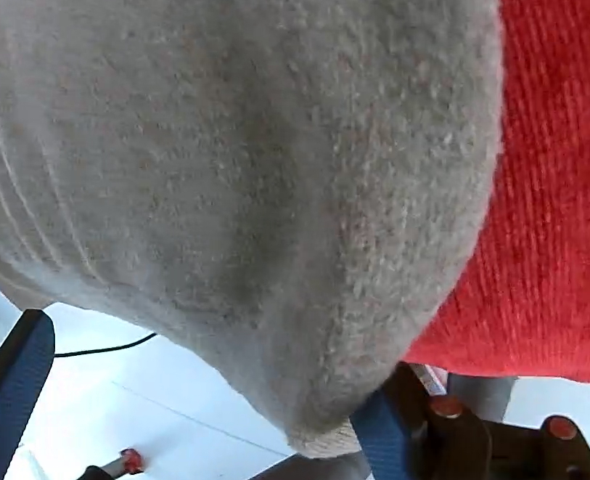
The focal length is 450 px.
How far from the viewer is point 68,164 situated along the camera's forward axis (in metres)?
0.14

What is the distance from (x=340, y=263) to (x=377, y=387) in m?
0.03

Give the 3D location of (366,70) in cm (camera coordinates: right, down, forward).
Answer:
(1.3, -2.8, 7.2)

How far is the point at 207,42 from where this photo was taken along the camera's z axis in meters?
0.09

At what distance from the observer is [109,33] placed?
0.10m

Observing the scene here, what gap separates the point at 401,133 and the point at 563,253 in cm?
4.2

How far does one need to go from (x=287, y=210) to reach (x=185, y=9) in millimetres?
50

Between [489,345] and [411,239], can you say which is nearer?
[411,239]

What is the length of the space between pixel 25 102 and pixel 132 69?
69 millimetres

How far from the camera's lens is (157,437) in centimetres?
123.0

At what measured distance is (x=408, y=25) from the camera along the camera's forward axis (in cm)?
6.5

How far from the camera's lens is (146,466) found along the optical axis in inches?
50.88

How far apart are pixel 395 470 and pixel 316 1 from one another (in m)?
0.09

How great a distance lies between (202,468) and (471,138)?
4.203ft

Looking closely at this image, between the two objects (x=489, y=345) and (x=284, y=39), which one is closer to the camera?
(x=284, y=39)

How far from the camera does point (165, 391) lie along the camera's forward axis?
46.11 inches

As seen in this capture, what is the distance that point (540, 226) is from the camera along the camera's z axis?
0.08 m

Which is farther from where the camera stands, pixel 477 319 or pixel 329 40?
pixel 477 319

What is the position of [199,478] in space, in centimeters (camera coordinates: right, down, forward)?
(-23.4, 69.2, 114.5)

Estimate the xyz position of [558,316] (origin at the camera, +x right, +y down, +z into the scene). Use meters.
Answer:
(0.061, 0.018, 0.089)

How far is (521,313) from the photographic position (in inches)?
3.67
